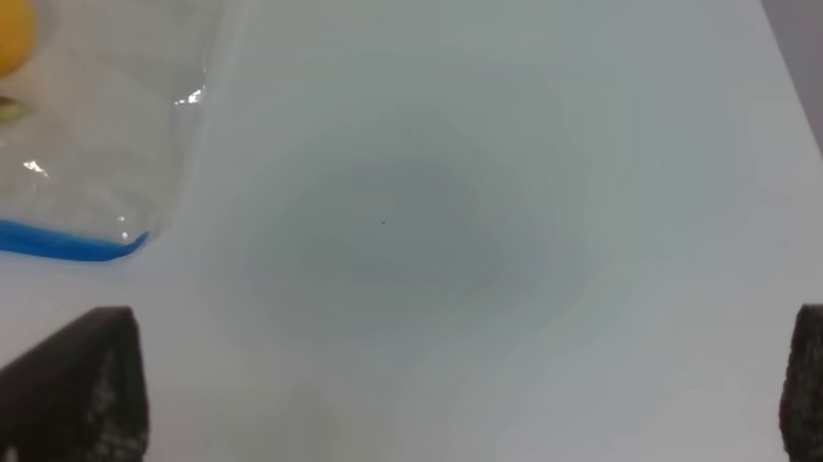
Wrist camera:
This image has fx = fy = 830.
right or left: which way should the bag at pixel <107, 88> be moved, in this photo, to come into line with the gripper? right
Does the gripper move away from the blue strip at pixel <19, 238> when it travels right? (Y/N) Y
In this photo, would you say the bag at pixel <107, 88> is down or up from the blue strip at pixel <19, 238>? up
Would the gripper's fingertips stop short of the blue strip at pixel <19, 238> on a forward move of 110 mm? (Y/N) Y
